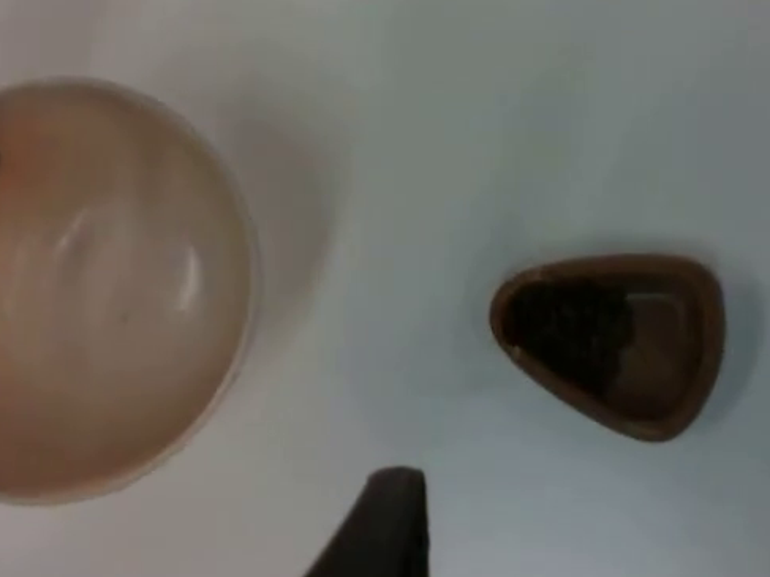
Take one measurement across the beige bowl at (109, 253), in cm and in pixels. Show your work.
Actual size: about 15.1 cm
Opposite edges: (110, 86), (110, 489)
Apparent size = 489 - 86 = 403 px
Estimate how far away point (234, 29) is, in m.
0.468
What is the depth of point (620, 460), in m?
0.402
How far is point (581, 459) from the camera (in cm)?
40.4
